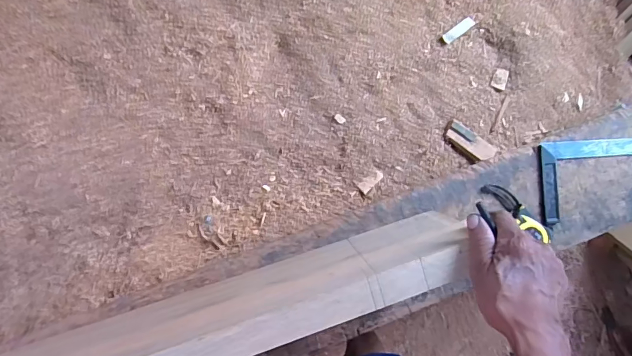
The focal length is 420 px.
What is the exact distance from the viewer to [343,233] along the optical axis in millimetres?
641

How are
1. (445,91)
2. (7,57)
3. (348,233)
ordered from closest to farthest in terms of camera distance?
1. (348,233)
2. (7,57)
3. (445,91)

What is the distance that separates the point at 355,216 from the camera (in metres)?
0.65

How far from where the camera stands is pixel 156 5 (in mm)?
750

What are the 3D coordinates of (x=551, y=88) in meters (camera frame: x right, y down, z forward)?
(0.584, -0.222, 0.998)

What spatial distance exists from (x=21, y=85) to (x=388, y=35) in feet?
2.06

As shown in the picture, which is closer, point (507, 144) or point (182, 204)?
point (182, 204)

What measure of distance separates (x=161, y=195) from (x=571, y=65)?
1.05 m

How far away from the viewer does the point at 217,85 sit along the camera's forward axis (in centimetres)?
77.1

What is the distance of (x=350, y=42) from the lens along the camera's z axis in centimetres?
78.5

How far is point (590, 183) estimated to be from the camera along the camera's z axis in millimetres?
685

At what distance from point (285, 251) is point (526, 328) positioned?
0.36 m

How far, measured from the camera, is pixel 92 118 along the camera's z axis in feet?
2.44

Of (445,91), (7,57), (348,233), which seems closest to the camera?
(348,233)

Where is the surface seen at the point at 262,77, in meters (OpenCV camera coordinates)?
(-0.095, -0.185, 0.787)

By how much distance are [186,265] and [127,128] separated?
0.25 metres

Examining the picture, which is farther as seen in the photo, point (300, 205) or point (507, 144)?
point (507, 144)

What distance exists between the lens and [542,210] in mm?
671

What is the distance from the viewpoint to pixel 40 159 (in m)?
0.73

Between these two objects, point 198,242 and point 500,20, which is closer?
point 198,242

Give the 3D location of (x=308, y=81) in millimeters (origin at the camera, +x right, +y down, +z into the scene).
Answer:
(-12, -177, 784)

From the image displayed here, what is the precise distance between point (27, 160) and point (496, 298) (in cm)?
73.2

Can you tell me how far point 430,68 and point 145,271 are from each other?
0.66m
